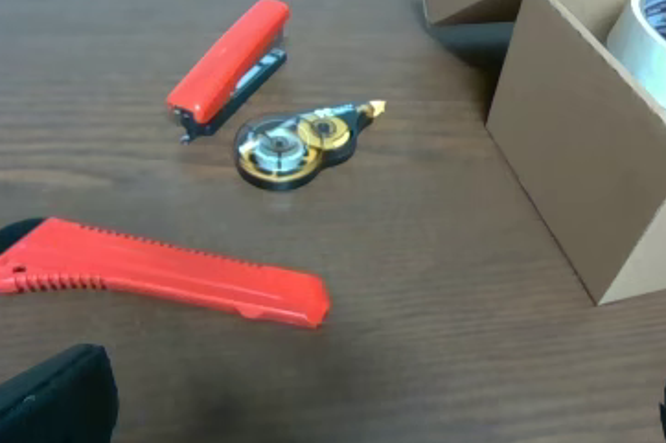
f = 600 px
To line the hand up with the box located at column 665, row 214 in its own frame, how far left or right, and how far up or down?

It's 11.2 cm to the right and 4.9 cm down in the gripper's frame.

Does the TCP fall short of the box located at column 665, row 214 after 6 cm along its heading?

Yes

